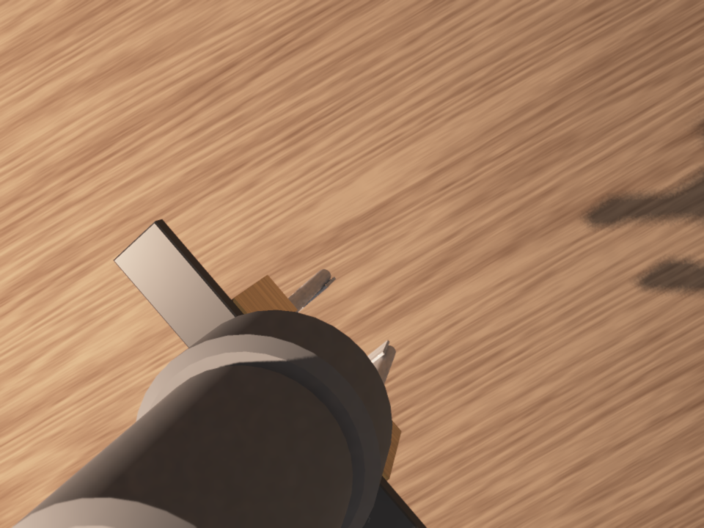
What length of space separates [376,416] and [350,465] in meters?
0.016

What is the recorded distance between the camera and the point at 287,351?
0.187m

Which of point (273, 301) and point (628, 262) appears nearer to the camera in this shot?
point (273, 301)

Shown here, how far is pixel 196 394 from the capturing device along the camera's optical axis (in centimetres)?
16.6

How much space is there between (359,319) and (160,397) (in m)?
0.377

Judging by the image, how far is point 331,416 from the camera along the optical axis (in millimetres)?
182

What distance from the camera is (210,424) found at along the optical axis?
0.149m

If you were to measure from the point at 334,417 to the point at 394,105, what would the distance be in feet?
1.331

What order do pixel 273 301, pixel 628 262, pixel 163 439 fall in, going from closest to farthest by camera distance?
pixel 163 439, pixel 273 301, pixel 628 262

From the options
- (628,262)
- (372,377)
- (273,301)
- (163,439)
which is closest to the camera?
(163,439)

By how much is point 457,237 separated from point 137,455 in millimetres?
447

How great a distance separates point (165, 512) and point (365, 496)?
82 mm

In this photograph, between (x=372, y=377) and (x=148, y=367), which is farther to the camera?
(x=148, y=367)

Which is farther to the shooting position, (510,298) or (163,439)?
(510,298)

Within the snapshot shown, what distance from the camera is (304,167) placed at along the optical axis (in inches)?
22.18

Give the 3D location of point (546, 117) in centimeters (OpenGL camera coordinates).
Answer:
(14.2, 10.6, -55.9)

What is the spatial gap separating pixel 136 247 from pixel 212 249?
0.345m

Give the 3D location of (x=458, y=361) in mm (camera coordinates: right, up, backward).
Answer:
(78, -71, -566)

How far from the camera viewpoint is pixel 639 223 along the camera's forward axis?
22.06 inches

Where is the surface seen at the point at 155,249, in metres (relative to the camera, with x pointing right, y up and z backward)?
(-0.057, 0.004, -0.223)

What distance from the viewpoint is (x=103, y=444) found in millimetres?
572

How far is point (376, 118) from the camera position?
22.10 inches

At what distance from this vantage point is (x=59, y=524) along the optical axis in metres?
0.117
